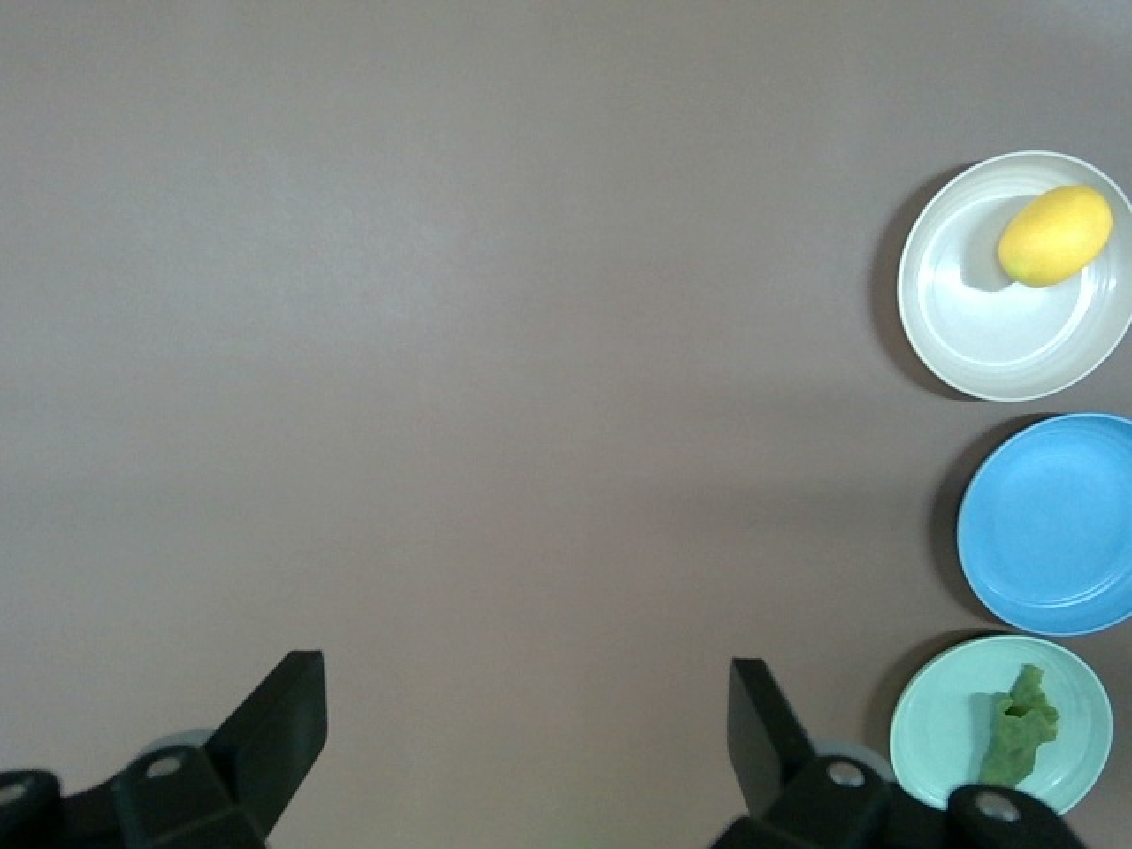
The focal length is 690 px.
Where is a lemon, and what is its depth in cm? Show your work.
Position in the image: (1055, 234)
Endpoints: (1026, 206), (1086, 266)
Span in pixels = sqrt((1086 - 1026)**2 + (266 - 206)**2) = 85 px
Physical span ~ 6.2 cm
Distance = focal length * physical span / span in pixels = 690 * 6.2 / 85 = 50.3 cm
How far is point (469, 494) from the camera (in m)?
0.607
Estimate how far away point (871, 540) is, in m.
0.610
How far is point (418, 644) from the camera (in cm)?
63.1
